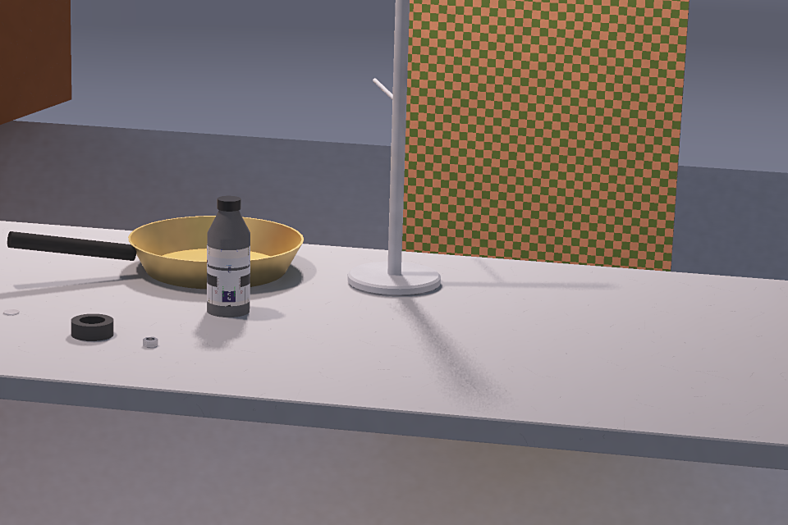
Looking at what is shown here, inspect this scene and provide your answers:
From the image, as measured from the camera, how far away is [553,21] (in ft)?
14.843

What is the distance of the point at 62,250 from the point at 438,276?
1.654ft

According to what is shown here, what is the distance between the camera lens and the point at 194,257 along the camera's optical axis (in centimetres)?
290.0

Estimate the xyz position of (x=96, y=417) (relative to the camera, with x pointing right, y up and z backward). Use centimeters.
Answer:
(-65.2, -33.9, -454.7)

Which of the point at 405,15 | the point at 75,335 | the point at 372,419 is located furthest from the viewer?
the point at 405,15

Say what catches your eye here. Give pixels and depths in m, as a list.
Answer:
- bottle [228, 261]: 2.628 m

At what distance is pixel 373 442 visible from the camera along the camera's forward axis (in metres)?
4.446

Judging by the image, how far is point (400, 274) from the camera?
110.67 inches

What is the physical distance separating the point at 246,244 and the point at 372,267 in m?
0.260

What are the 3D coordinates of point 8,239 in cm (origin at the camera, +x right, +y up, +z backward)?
(-50.8, 3.0, -273.6)

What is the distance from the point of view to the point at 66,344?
8.279 ft

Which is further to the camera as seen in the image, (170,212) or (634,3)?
(170,212)

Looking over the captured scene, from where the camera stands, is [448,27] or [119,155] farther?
[119,155]

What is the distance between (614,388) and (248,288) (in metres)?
0.513

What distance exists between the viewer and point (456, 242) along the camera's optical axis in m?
4.696

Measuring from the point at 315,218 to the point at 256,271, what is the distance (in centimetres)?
348.4

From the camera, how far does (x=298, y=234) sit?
2879 millimetres

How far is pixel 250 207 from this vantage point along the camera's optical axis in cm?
634.5
